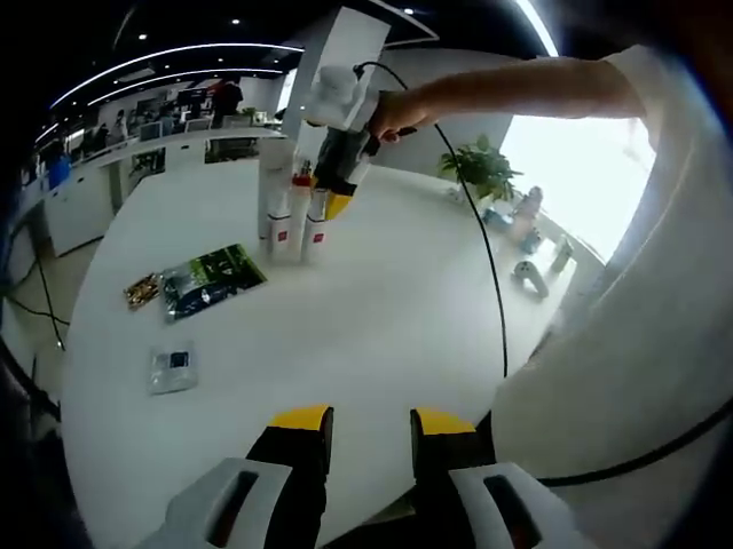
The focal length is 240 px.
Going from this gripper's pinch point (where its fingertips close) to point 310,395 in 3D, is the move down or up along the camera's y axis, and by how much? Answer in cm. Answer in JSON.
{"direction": "down", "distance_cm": 4.6}

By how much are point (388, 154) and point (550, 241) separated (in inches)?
95.79

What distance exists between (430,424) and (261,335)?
0.23m

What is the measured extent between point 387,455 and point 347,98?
355 mm

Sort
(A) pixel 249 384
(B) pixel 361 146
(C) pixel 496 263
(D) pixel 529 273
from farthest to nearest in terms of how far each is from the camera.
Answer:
(C) pixel 496 263 → (D) pixel 529 273 → (B) pixel 361 146 → (A) pixel 249 384

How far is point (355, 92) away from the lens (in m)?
0.18

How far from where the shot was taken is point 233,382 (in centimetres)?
20.4

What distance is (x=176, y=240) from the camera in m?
0.33

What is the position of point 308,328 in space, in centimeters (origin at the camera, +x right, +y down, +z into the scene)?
(-7.9, 3.7, 28.4)

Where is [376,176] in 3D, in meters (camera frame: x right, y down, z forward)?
(0.009, -0.551, 0.999)

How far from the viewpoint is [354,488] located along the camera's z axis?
0.16 metres

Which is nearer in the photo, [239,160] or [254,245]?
[254,245]

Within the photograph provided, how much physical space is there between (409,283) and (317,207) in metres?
0.20

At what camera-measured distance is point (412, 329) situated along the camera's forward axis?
0.33 m

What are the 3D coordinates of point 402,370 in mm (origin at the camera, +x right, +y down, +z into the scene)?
(33, 85, 276)

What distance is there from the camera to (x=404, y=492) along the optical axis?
0.17 meters

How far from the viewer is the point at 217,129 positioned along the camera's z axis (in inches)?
76.07

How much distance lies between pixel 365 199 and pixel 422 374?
578mm

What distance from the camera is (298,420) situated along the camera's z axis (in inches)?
3.54

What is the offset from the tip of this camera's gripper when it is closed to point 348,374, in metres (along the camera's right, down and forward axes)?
(-0.025, 0.033, 0.130)

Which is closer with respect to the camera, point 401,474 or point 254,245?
point 401,474

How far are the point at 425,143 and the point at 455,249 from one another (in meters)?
2.62

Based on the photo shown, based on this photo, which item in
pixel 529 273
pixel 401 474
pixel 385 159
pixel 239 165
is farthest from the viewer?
pixel 385 159

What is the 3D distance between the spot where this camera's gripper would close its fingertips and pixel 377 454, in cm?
11.9

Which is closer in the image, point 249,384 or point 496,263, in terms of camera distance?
point 249,384

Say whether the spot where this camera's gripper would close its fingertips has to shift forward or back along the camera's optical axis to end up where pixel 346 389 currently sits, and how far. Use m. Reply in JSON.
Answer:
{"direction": "forward", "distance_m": 0.115}

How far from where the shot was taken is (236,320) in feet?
0.85
